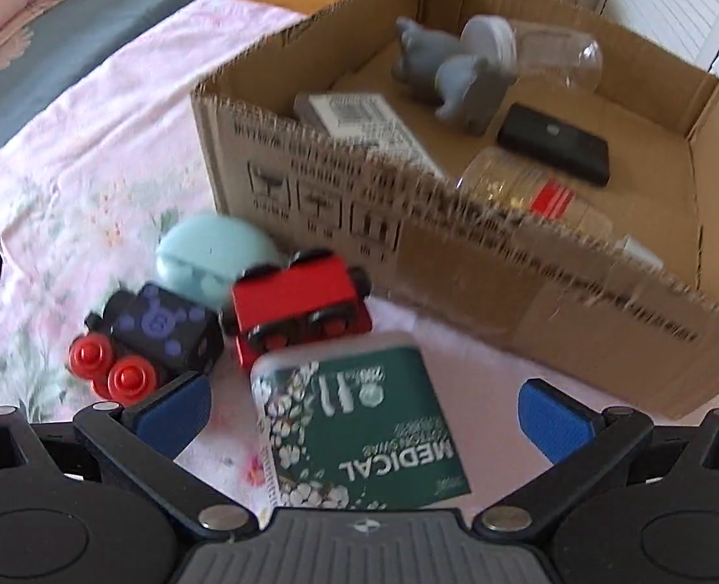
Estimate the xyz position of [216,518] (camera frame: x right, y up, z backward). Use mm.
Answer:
(-19, -30, -56)

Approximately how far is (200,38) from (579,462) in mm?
384

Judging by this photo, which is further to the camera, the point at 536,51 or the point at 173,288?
the point at 536,51

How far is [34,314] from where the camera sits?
19.8cm

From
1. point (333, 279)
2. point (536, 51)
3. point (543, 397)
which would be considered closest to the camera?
point (543, 397)

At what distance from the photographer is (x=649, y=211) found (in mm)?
238

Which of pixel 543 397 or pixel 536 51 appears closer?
pixel 543 397

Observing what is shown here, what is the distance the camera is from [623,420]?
0.273ft

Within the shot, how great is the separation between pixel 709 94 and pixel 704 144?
0.044 meters

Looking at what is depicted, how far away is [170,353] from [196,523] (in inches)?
4.78

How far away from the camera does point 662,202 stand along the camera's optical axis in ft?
0.816

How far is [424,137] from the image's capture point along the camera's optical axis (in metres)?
0.251

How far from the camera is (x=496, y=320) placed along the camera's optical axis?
18.8 cm

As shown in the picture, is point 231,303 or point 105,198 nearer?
point 231,303

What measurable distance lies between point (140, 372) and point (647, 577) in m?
0.164

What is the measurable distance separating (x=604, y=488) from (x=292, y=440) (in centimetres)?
9.6

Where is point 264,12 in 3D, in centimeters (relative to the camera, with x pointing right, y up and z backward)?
(-8.3, 23.9, -35.7)

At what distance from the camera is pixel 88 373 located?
0.159m

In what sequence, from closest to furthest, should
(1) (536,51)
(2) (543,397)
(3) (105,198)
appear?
(2) (543,397), (3) (105,198), (1) (536,51)

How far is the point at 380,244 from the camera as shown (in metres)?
0.187

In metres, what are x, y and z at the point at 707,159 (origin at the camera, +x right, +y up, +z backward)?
(0.236, 0.087, -0.254)

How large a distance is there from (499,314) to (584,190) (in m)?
0.111

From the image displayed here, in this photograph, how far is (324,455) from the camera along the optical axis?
0.138m
